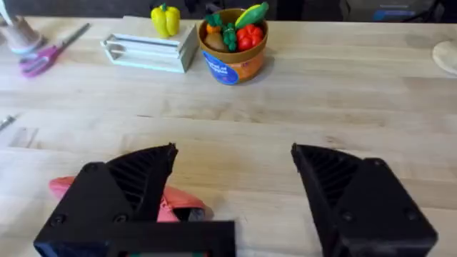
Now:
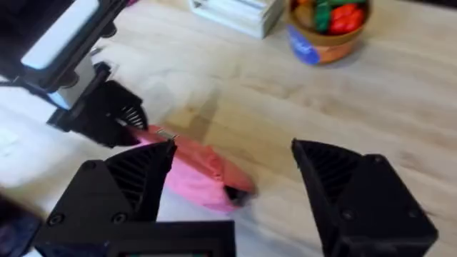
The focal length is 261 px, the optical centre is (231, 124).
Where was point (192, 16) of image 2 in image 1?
[112, 67]
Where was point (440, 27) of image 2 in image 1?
[326, 35]
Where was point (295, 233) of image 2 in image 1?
[258, 242]
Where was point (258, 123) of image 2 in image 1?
[197, 147]
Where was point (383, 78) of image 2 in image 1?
[296, 82]
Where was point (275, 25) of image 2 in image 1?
[194, 59]
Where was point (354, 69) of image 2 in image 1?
[270, 80]
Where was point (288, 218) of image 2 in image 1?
[248, 228]
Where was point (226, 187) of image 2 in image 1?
[174, 210]
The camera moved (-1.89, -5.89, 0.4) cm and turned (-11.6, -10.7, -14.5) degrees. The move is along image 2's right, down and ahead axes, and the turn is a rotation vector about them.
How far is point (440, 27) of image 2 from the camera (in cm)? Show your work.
Same point in image 1: (326, 35)
Lens distortion: small
Corrected for the turn = (326, 35) rotated by (11.6, 10.7, 14.5) degrees = (430, -2)
Parallax in y = -2 - 27 = -29 px
Pixels from centre = -2 - 124 = -126 px
Depth = (focal length × move down - pixels from centre × move ahead) / parallax = (261 × (-5.89) - (-126) × 0.4) / (-29) = (-1537.29 - (-50.4)) / (-29) = -1486.89 / (-29) = 51.3 cm
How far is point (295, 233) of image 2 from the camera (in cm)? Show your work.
Same point in image 1: (258, 242)
Lens distortion: small
Corrected for the turn = (258, 242) rotated by (11.6, 10.7, 14.5) degrees = (282, 194)
Parallax in y = 194 - 233 = -39 px
Pixels from centre = 194 - 124 = 70 px
Depth = (focal length × move down - pixels from centre × move ahead) / parallax = (261 × (-5.89) - 70 × 0.4) / (-39) = (-1537.29 - 28) / (-39) = -1565.29 / (-39) = 40.1 cm
